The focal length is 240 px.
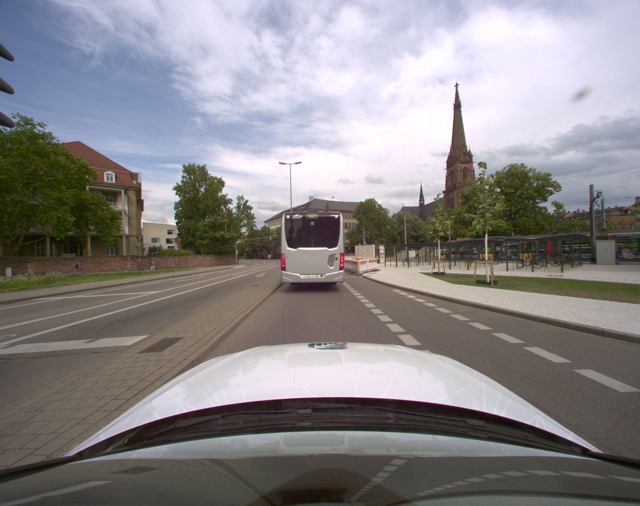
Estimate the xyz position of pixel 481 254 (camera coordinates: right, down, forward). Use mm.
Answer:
(20598, 395, 31437)

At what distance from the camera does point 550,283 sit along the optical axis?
494 inches

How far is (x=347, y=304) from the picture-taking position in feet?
23.3

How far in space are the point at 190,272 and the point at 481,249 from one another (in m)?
37.0

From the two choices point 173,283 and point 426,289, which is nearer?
point 426,289

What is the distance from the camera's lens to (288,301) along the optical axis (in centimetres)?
782

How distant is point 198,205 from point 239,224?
8.61 m

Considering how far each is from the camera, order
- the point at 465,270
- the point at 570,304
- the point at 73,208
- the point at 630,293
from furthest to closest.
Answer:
the point at 73,208, the point at 465,270, the point at 630,293, the point at 570,304

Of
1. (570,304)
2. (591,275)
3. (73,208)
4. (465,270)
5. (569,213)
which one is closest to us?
(570,304)

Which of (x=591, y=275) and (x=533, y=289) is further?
(x=591, y=275)

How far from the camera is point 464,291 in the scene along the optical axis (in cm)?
880

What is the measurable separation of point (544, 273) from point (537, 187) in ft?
154

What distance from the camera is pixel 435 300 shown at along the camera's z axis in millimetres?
7558

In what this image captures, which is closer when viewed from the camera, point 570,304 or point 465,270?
point 570,304

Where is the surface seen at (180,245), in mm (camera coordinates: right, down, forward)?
(-39060, -1524, 65095)

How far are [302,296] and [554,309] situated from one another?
23.3ft

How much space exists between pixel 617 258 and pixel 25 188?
63.2m

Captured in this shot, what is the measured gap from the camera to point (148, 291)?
12.5 metres

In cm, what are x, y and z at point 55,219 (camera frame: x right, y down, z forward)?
(-3143, -373, 2803)

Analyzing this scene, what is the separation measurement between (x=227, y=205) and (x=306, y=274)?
1968 inches

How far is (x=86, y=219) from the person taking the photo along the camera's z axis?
35.6m

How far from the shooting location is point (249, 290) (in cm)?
959

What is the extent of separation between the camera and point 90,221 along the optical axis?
36.1 m
